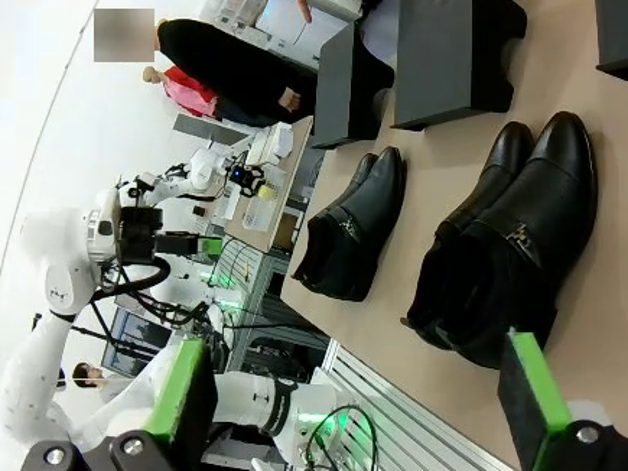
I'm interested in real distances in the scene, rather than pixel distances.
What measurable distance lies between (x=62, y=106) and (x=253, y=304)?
11.661 feet

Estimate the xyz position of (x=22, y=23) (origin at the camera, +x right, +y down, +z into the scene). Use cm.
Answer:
(-279.6, -194.7, 413.8)

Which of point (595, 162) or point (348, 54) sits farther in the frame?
point (348, 54)

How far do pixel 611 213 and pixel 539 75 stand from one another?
240 mm

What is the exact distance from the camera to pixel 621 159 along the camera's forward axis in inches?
17.24

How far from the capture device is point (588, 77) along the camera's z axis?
20.02 inches

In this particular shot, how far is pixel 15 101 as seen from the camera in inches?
168.03

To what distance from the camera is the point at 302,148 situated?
2.097m

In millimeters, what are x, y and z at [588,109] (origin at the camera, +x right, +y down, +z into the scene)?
(295, -134, 498)

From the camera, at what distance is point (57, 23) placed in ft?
14.089

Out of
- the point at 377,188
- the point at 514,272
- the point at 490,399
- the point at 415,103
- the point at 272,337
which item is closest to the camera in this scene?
the point at 514,272

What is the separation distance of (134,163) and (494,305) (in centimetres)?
491.8

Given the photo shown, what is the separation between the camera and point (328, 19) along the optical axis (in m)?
4.077

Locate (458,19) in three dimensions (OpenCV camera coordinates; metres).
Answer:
(0.192, -0.288, 0.640)

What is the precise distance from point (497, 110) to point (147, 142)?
4731 mm

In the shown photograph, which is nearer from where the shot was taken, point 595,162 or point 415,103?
point 595,162

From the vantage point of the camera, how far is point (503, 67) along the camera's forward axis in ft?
2.201

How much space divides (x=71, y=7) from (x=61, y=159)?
1.470 meters

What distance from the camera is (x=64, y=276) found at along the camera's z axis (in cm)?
76.2

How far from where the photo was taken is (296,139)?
2.188 metres

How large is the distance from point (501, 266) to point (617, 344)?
128 mm

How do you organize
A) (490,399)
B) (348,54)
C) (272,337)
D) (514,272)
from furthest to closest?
(272,337)
(348,54)
(490,399)
(514,272)

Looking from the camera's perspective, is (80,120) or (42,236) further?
(80,120)
